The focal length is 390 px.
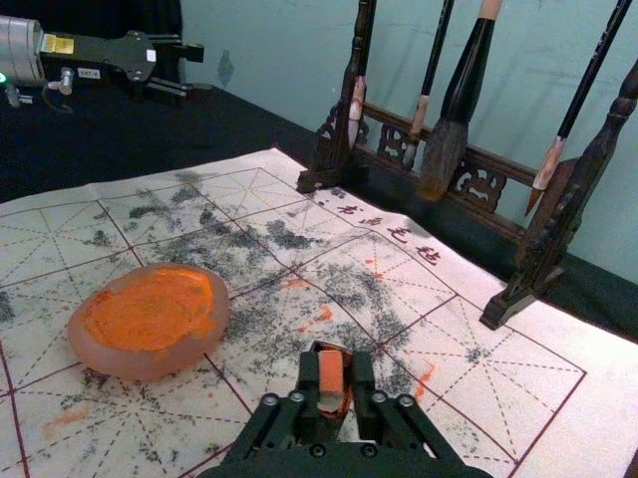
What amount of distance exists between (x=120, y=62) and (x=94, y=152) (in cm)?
16.8

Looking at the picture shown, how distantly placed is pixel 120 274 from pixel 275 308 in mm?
127

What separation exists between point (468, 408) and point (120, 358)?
0.669 feet

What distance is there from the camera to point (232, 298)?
0.973 ft

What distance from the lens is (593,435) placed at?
225mm

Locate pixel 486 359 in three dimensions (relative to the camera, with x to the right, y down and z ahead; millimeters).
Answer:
(117, 83, 267)

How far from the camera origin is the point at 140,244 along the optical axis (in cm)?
34.0

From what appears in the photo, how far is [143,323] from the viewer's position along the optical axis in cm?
24.1

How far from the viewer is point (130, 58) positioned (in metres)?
0.372

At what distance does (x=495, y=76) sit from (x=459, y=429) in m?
0.357

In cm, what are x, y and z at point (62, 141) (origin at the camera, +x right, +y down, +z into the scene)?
(-33.2, -12.7, 50.8)

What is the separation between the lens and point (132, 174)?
17.81 inches

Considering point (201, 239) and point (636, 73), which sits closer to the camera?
point (636, 73)

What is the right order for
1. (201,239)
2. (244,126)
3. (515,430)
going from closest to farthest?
(515,430)
(201,239)
(244,126)

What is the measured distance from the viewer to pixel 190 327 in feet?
0.786

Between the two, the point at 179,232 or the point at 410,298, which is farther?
the point at 179,232

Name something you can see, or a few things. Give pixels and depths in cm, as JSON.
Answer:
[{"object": "block", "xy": [329, 376], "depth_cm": 14.9}]

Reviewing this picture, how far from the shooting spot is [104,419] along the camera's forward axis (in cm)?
20.6
